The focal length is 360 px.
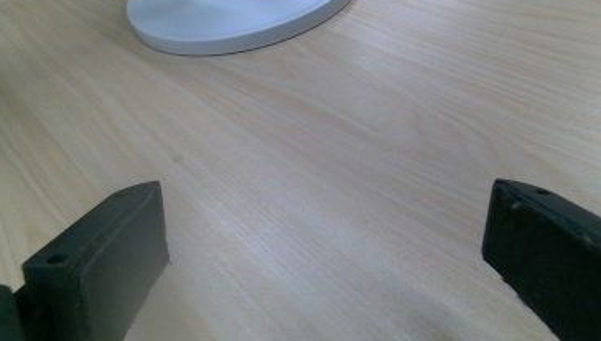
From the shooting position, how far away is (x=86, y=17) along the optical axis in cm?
32.1

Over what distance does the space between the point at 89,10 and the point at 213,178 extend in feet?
0.858

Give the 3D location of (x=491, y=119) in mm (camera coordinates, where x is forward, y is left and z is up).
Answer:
(177, -94, 25)

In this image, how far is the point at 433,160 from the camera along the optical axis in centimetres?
16.7

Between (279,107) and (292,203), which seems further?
(279,107)

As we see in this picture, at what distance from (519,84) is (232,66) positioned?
168 mm

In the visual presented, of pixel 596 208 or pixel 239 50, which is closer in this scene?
pixel 596 208

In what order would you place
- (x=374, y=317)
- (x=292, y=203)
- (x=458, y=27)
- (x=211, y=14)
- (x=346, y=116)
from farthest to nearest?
(x=211, y=14) > (x=458, y=27) > (x=346, y=116) > (x=292, y=203) > (x=374, y=317)

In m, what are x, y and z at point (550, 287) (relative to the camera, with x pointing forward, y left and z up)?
(0.076, -0.053, -0.025)

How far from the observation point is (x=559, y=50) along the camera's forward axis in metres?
0.201

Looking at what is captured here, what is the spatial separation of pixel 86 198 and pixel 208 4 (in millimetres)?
176

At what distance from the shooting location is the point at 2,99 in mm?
257

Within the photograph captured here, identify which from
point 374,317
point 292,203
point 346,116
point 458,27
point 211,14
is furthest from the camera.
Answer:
point 211,14

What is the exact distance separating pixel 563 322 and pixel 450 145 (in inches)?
4.23

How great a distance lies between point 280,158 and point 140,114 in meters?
0.103

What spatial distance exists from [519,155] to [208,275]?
0.146m

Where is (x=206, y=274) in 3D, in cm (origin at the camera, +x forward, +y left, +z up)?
(14.9, 3.9, -4.4)

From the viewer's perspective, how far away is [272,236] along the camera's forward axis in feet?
0.509

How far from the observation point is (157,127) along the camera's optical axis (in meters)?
0.211

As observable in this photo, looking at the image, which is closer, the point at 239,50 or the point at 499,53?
the point at 499,53

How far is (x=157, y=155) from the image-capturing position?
19.6 cm

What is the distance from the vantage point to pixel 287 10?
25.0 cm

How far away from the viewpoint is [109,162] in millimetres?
199
